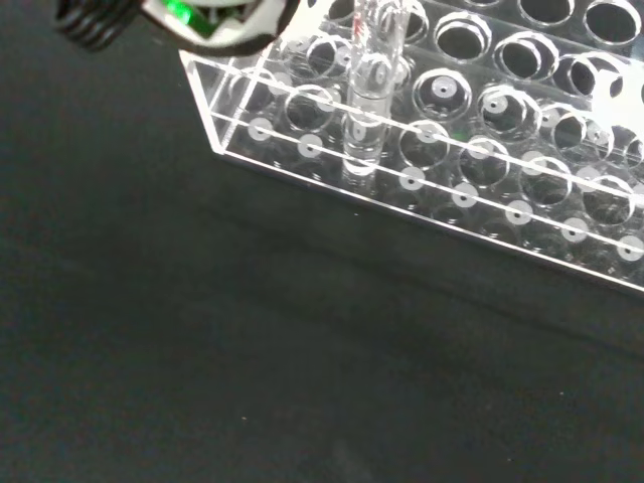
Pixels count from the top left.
How far away from the viewer does the spot at pixel [436, 209] sit? Give it in cm. Format: JSON

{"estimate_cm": 26.7}

Based on this photo, what's the distance between the spot at pixel [138, 249] and the spot at pixel [315, 282]? Give it in cm. Format: JSON

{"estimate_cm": 7.7}

What's the depth of the spot at pixel [421, 335] in this frame? Give it in cm. Format: JSON

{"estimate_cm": 25.1}

